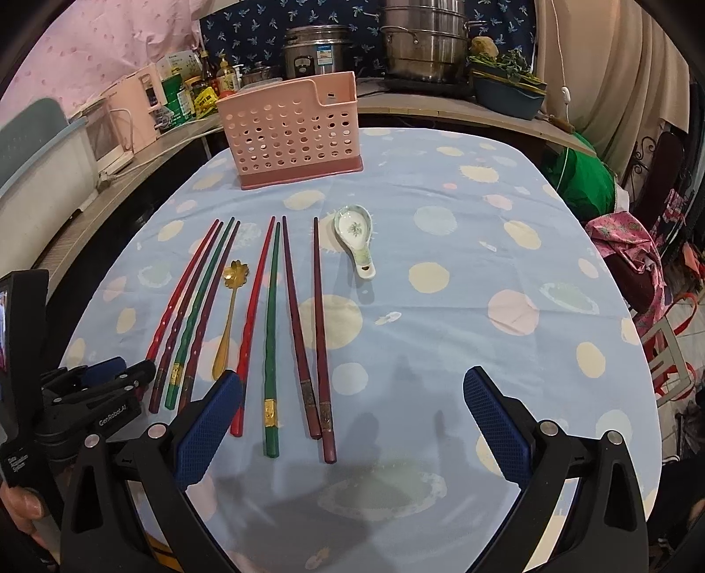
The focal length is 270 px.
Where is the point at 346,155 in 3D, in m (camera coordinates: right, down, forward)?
(-0.011, -0.195, 0.344)

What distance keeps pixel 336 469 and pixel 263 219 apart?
0.28 metres

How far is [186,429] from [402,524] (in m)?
0.13

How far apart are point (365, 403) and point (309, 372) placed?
4.5cm

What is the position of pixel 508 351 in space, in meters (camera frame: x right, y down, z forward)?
(0.115, 0.041, 0.179)

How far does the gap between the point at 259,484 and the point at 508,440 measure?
5.83 inches

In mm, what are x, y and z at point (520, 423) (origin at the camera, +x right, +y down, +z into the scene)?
(52, 40, 68)

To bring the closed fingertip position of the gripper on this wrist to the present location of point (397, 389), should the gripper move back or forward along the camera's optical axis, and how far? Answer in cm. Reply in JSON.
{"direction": "forward", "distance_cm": 4.3}

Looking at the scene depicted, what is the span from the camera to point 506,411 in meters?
0.07

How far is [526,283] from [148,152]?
79.3 centimetres

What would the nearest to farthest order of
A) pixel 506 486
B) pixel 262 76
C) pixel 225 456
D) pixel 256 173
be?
pixel 506 486 → pixel 225 456 → pixel 256 173 → pixel 262 76

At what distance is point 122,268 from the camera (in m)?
0.29

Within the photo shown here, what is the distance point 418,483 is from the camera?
0.433 feet

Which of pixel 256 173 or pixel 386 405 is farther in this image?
pixel 256 173

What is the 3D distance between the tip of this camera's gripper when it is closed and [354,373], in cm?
5.6

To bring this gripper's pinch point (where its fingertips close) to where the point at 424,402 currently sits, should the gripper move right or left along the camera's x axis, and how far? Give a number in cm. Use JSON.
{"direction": "right", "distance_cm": 4.4}

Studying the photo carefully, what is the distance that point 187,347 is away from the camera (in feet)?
0.67

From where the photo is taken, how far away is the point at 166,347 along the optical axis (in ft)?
0.66

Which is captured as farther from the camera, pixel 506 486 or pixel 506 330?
pixel 506 330

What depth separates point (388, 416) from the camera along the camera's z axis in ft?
0.53

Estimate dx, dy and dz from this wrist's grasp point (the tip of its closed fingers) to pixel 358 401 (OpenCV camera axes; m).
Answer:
(0.001, 0.033, 0.041)

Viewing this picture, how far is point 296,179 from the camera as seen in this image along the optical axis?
1.177 ft

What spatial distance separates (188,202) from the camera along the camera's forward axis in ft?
1.21

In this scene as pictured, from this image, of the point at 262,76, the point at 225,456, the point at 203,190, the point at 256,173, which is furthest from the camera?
the point at 262,76

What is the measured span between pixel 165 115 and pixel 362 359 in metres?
0.95

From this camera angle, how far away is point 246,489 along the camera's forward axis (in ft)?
0.44

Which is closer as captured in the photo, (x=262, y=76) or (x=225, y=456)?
(x=225, y=456)
